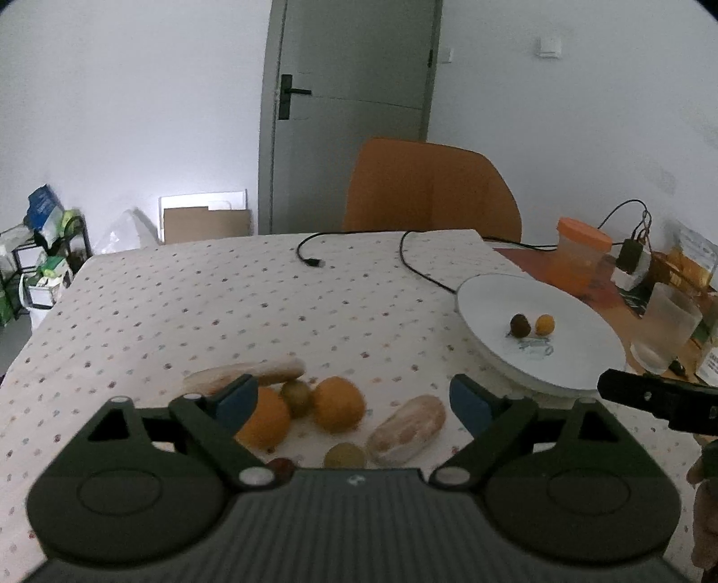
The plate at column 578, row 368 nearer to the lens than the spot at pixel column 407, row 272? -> Yep.
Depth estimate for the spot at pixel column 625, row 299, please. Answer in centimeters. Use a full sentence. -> Measured from the camera, the spot at pixel column 625, row 299 is 48.4 centimeters away.
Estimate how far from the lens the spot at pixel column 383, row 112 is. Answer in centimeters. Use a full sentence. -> Along the camera's viewing axis, the spot at pixel column 383, row 112 is 152.4 centimeters out.
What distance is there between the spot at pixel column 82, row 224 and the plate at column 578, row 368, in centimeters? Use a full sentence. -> The segment joining the spot at pixel column 82, row 224 and the plate at column 578, row 368 has a length of 199.8 centimeters.
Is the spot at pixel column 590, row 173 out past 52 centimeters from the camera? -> Yep.
